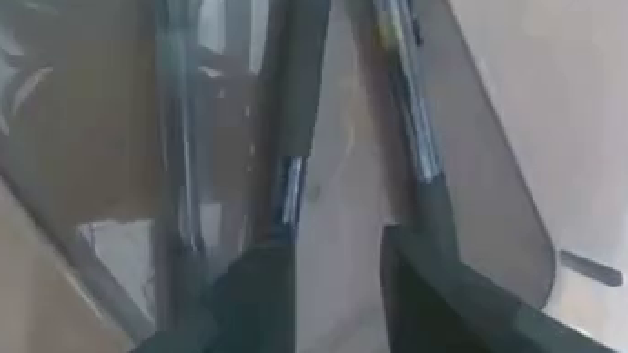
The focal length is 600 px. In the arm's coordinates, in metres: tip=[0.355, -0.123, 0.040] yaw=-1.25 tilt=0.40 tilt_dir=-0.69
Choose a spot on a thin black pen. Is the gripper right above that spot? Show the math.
Thin black pen: pixel (295, 110)
Where the gripper would land: (242, 205)
Gap right in the picture ≈ 0.014 m
Gap up in the picture ≈ 0.025 m
Picture right, in the arm's axes = (cos(yaw), sin(yaw)) = (cos(-1.25), sin(-1.25)) = (0.315, -0.949)
Picture up, in the arm's axes = (-sin(yaw), cos(yaw)) = (0.949, 0.315)
Move = gap right · picture right + gap up · picture up = 0.014 · (0.315, -0.949) + 0.025 · (0.949, 0.315) = (0.028, -0.005) m
Target = tip + move = (0.355, -0.123) + (0.028, -0.005) = (0.383, -0.128) m
Distance to move = √(0.028² + (-0.005)²) = 0.028 m
Lined up (within 0.02 m)? 0.028 ≥ 0.02, so no
